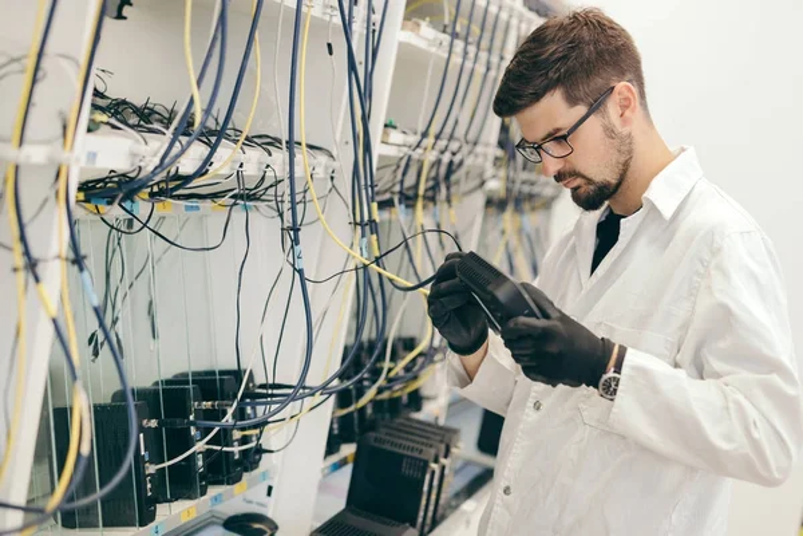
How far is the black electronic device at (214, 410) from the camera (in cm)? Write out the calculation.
Endpoints: (208, 370), (208, 484)
Real size ≈ 25.3 cm
Apparent size = 484 − 370 = 114 px
Focal length ≈ 650 px
Distance from the camera = focal length × real size ÷ apparent size = 650 × 25.3 ÷ 114 = 144.3 cm
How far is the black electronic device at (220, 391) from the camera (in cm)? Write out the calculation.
Endpoints: (181, 371), (256, 468)
Real size ≈ 28.8 cm
Apparent size = √((256 − 181)² + (468 − 371)²) = 123 px
Distance from the camera = focal length × real size ÷ apparent size = 650 × 28.8 ÷ 123 = 152.2 cm
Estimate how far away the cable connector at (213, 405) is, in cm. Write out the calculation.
Endpoints: (193, 405), (232, 404)
Real size ≈ 8.4 cm
Apparent size = √((232 − 193)² + (405 − 404)²) = 39 px
Distance from the camera = focal length × real size ÷ apparent size = 650 × 8.4 ÷ 39 = 140.0 cm
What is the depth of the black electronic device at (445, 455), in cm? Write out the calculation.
Endpoints: (388, 420), (436, 526)
Real size ≈ 35.6 cm
Apparent size = √((436 − 388)² + (526 − 420)²) = 116 px
Distance from the camera = focal length × real size ÷ apparent size = 650 × 35.6 ÷ 116 = 199.5 cm
